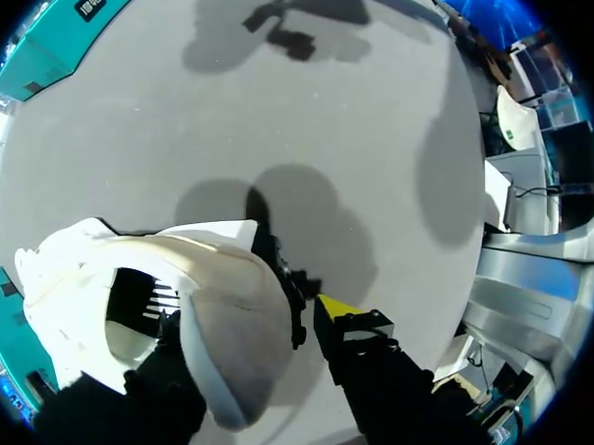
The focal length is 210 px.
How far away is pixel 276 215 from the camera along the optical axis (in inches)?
6.07

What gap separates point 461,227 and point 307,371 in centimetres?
22.8

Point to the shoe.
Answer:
(96, 281)

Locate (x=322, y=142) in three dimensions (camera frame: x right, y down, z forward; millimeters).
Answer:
(20, -64, 158)

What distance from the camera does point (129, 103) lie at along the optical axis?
0.127 meters

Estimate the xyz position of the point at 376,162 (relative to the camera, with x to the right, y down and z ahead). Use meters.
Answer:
(0.069, -0.051, 0.165)

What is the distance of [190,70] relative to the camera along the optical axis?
0.136m

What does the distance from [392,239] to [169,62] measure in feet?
0.906

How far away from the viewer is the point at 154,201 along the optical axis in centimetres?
13.8

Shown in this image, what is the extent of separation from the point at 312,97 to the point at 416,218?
0.473ft

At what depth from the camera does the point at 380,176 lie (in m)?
0.166

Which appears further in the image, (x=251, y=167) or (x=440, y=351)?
(x=440, y=351)

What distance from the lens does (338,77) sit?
0.158 m

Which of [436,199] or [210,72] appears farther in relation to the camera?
[436,199]

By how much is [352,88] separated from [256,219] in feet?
0.485

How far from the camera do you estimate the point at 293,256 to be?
0.157 meters

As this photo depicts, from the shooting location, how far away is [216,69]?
0.140 m

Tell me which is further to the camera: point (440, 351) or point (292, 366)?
point (440, 351)
